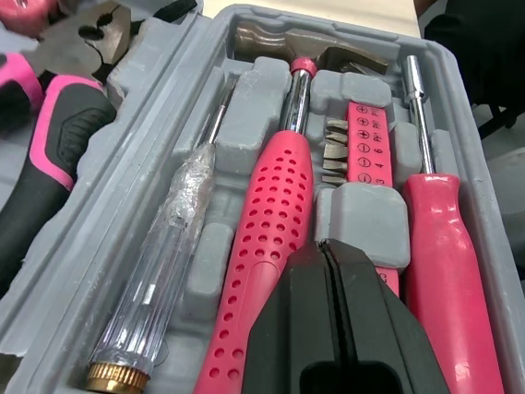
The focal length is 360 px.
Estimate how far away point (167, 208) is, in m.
0.104
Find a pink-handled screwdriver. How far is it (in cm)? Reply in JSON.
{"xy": [446, 300], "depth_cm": 9.8}
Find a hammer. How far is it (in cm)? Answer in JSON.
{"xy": [273, 225], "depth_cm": 10.3}
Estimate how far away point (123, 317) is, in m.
0.085
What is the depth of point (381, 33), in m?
0.185
